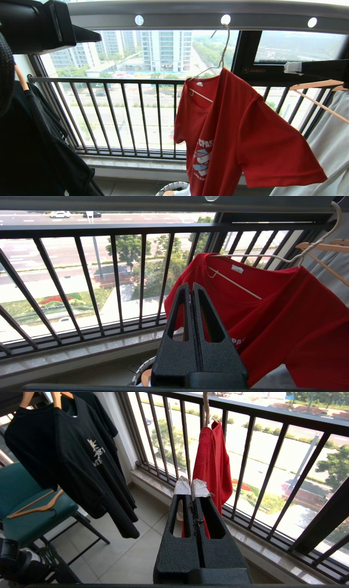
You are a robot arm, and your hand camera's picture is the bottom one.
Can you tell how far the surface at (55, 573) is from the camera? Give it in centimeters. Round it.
59 centimeters
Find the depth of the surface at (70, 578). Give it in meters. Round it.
0.56 meters
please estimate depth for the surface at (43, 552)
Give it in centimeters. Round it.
63 centimeters
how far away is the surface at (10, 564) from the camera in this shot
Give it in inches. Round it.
19 inches
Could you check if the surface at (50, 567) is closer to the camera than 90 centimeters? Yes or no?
yes
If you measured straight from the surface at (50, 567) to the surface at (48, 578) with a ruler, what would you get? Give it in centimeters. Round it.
4 centimeters
